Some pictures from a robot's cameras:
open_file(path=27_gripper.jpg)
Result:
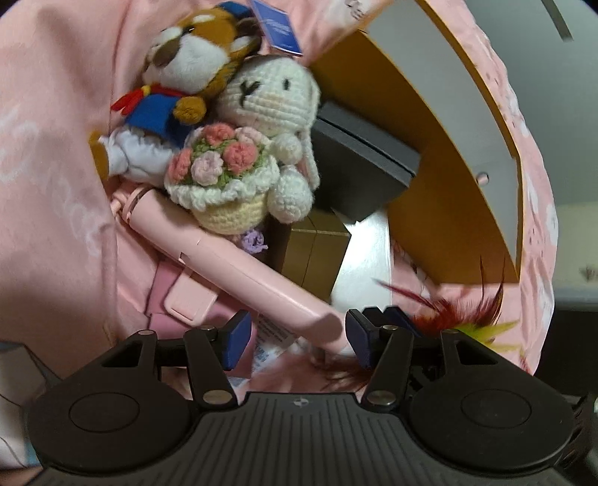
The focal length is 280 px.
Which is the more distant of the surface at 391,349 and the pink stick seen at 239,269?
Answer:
the pink stick seen at 239,269
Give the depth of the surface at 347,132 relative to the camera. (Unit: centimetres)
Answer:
15.5cm
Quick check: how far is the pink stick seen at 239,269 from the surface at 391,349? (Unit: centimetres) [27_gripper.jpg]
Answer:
8.9cm
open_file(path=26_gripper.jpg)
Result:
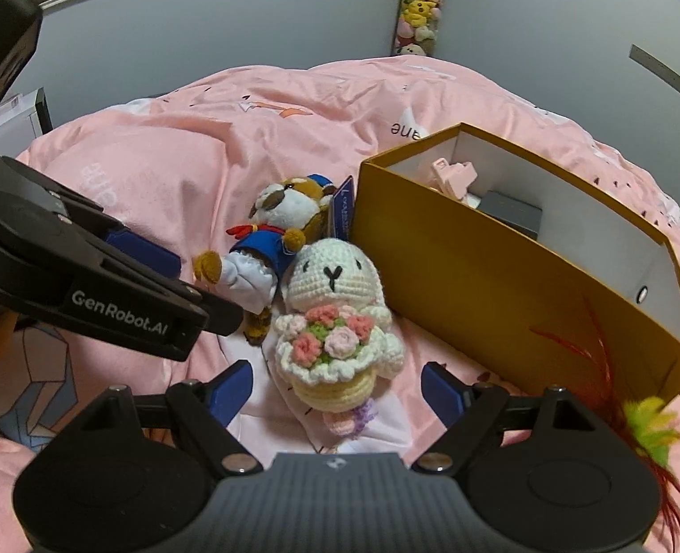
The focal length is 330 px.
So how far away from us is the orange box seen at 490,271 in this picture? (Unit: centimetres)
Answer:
20.3cm
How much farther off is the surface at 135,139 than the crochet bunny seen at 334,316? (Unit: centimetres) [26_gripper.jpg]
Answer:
3.4cm
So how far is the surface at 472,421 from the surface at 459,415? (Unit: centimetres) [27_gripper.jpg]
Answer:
0.4cm
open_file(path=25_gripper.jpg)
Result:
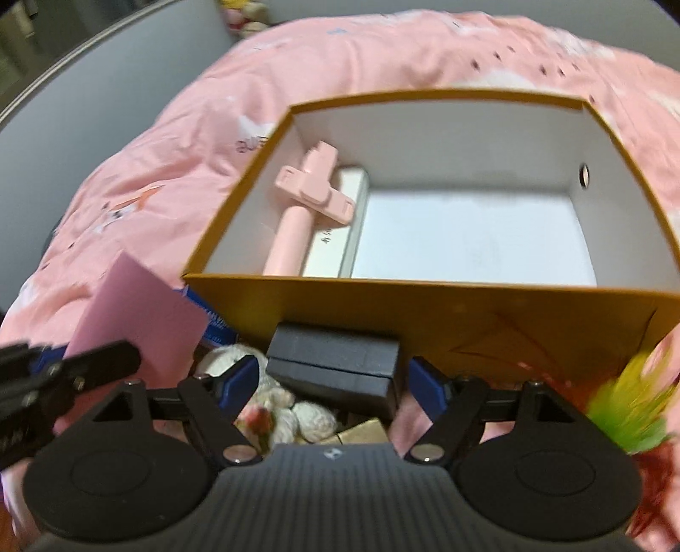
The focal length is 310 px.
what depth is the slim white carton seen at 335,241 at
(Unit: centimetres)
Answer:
27.5cm
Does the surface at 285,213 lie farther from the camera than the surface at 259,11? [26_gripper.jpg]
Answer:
no
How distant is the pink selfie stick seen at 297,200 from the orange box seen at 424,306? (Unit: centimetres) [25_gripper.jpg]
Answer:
16.8cm
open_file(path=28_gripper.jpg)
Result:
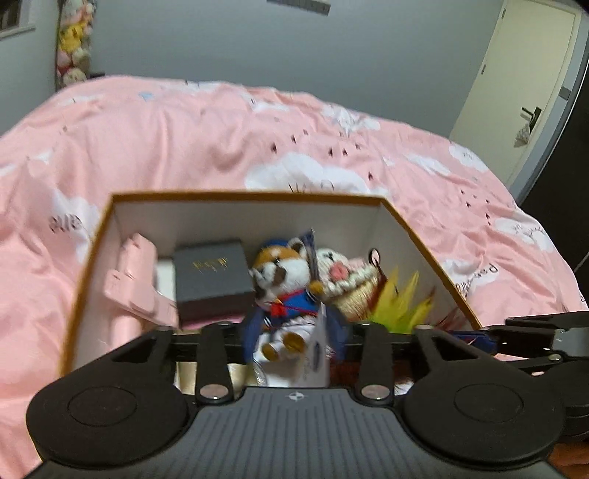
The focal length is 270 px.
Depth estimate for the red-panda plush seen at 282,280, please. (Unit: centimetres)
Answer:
25.5cm
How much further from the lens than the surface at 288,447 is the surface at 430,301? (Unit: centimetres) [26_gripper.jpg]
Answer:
3.8cm
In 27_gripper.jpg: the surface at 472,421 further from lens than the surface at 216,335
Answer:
no
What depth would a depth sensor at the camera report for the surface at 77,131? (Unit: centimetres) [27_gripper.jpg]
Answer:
8.4cm
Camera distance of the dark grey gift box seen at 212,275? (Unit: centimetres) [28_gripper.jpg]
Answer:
24.7cm
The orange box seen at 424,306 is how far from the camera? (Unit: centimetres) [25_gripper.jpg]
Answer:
14.1cm
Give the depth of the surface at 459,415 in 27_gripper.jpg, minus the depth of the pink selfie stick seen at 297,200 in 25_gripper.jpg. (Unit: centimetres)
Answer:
-22.1cm
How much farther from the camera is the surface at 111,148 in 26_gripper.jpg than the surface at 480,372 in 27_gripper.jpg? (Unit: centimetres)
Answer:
14.0cm
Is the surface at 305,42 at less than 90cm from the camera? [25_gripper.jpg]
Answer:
yes
